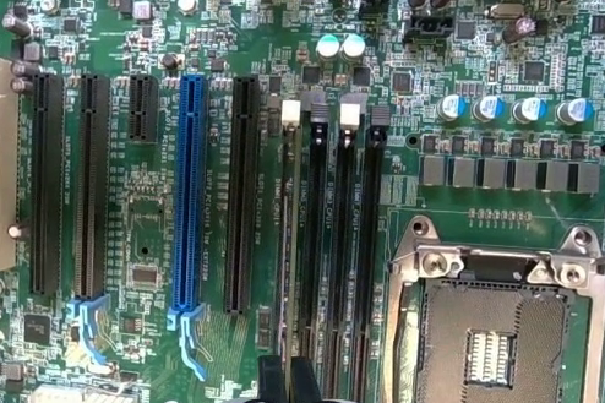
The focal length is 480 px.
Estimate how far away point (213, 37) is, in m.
0.190
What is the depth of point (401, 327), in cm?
18.3
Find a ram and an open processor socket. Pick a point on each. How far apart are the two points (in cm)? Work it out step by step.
Ram: at (289, 257), depth: about 18.8 cm
Open processor socket: at (492, 349), depth: about 17.9 cm
Offset in the image plane: about 8.3 cm
Depth offset = 18.8 - 17.9 = 0.9 cm
Distance = sqrt(offset in the image plane^2 + depth offset^2) = sqrt(8.3^2 + 0.9^2) = 8.3 cm
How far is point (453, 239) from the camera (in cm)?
18.0
